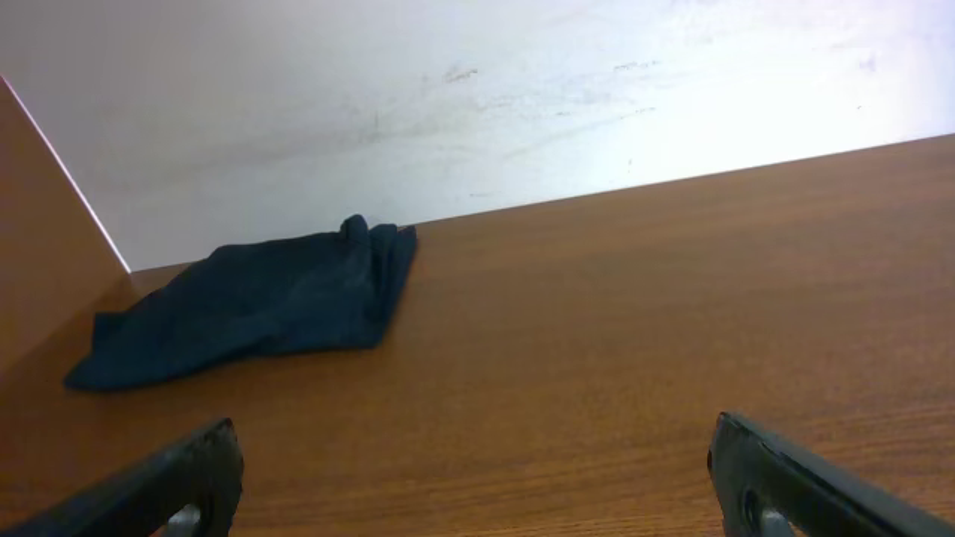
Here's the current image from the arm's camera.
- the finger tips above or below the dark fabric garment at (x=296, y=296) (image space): Below
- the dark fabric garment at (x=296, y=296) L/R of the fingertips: Left
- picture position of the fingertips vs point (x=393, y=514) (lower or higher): Higher
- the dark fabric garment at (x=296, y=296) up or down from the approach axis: Down
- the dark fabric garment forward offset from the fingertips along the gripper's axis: 338 millimeters
